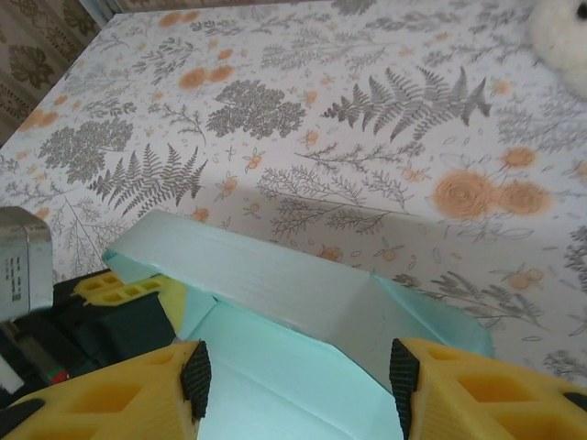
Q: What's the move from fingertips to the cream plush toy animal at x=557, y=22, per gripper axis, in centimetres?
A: right: 20.9 cm; up: 9.5 cm; forward: 25.2 cm
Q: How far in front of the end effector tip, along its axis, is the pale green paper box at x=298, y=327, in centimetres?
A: 3.6 cm
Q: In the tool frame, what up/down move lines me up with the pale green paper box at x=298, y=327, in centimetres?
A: down: 2.3 cm
